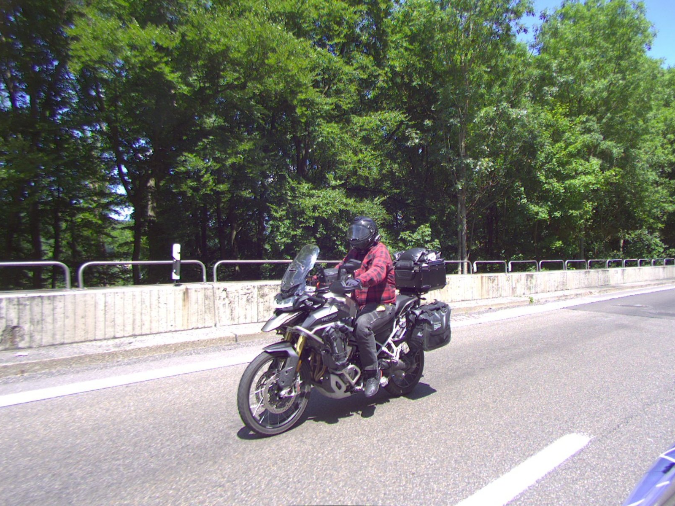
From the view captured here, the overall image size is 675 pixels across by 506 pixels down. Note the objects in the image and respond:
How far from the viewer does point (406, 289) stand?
4.14 meters

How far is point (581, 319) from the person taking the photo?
9.26 m

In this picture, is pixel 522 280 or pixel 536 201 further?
pixel 536 201

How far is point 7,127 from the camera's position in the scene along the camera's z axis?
11511 millimetres

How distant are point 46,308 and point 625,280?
866 inches

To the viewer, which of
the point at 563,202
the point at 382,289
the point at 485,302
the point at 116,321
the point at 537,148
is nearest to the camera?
the point at 382,289

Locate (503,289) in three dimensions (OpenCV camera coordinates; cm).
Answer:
(516, 111, 1306)

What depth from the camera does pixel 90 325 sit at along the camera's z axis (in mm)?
5977

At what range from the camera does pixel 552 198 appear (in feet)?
72.2

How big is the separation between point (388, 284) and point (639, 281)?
68.7 ft

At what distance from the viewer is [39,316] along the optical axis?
18.4ft

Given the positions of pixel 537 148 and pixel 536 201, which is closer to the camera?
pixel 537 148

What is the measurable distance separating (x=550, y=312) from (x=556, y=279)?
5.53 metres

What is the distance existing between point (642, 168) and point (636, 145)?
10.5 ft

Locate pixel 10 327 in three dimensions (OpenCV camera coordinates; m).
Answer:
(-4.22, 0.92, 5.41)

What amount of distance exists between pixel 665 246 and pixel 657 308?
35174 millimetres

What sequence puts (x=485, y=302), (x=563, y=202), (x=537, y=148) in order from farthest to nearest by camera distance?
(x=563, y=202) → (x=537, y=148) → (x=485, y=302)

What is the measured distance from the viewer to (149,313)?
6.49 meters

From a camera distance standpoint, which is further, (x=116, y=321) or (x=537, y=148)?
(x=537, y=148)

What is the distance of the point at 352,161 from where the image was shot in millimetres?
16993

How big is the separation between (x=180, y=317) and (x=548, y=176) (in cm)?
2061

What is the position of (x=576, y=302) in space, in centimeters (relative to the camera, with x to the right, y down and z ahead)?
(717, 143, 1256)

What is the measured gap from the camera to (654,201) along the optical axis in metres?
33.3
